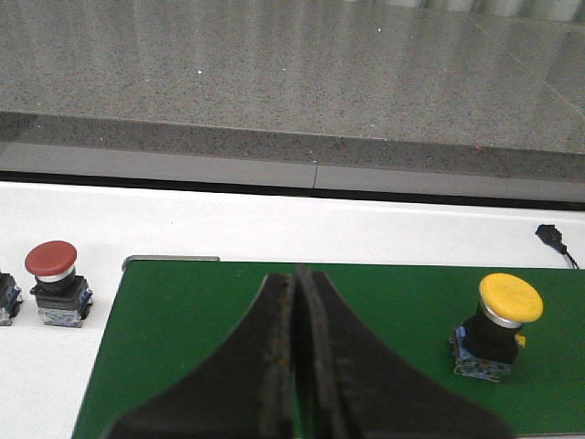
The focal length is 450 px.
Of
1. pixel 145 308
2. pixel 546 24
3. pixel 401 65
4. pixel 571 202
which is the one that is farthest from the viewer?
pixel 546 24

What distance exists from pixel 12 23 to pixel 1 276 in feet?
1.760

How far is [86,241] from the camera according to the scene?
1.601 feet

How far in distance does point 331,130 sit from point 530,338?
300 millimetres

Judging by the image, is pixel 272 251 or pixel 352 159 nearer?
pixel 272 251

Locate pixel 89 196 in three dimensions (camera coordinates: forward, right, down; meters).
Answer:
(0.549, -0.248, -0.004)

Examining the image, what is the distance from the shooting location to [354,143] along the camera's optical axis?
532 millimetres

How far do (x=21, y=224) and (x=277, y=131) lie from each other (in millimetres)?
303

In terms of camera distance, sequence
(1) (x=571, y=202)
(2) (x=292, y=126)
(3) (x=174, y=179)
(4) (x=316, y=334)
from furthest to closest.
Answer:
(1) (x=571, y=202) → (3) (x=174, y=179) → (2) (x=292, y=126) → (4) (x=316, y=334)

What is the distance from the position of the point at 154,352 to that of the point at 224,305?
0.060 metres

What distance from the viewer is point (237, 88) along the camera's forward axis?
60.7 cm

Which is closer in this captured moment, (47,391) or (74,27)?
(47,391)

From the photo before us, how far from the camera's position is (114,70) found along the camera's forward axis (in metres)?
0.617

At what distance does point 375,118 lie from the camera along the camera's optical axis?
570mm

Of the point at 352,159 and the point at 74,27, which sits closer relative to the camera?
the point at 352,159

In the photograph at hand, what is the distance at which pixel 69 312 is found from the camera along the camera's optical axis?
1.277 feet

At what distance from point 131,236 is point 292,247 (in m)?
0.180

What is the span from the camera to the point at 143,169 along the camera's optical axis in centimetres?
56.3

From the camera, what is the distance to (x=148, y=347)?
316 millimetres

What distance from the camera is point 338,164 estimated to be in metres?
0.556

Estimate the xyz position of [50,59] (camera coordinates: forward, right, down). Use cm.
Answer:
(62.9, -33.8, -19.4)

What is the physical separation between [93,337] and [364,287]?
9.46 inches

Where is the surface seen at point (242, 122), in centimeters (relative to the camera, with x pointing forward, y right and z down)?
(53.3, -6.0, -9.2)
